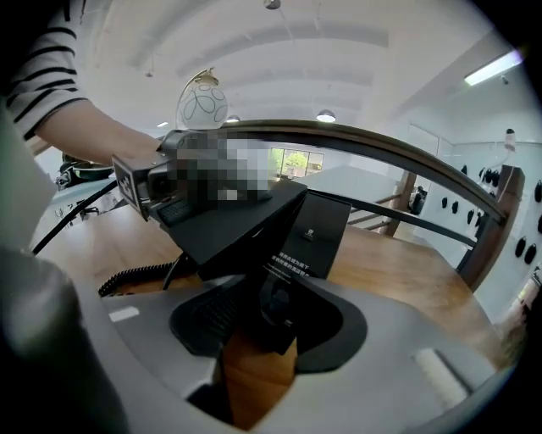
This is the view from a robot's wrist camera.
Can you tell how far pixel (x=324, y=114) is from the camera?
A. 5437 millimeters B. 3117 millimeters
B. 3117 millimeters
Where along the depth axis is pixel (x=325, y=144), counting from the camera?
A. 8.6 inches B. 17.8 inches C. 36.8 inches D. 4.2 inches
B. 17.8 inches
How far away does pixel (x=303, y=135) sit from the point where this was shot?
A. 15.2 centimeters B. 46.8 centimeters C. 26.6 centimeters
B. 46.8 centimeters
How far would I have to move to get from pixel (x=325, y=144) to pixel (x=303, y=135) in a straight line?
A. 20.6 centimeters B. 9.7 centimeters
B. 9.7 centimeters
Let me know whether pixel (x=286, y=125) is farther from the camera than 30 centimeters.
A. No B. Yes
B. Yes
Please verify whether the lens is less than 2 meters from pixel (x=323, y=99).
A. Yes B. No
B. No
